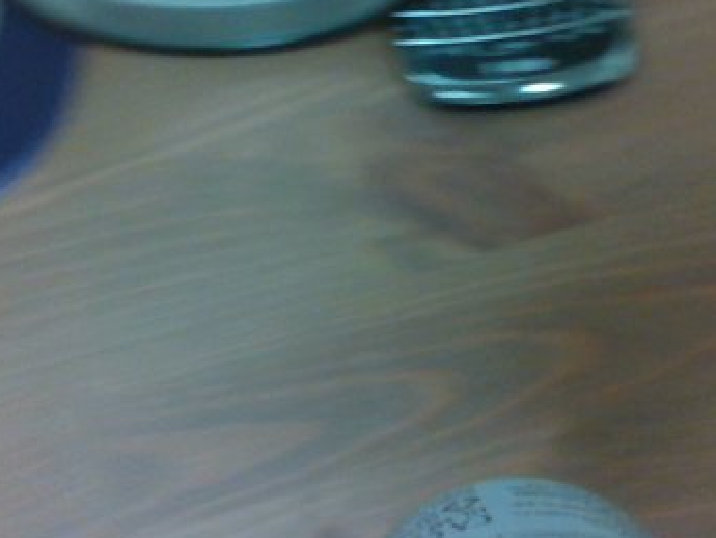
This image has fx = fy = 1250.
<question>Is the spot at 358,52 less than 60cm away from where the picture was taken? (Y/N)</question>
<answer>Y</answer>
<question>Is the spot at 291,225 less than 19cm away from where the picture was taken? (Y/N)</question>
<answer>N</answer>
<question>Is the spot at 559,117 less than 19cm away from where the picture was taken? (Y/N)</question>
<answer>N</answer>
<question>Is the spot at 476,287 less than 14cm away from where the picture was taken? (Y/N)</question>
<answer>N</answer>
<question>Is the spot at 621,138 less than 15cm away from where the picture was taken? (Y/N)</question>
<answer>N</answer>
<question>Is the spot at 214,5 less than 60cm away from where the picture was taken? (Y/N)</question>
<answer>Y</answer>
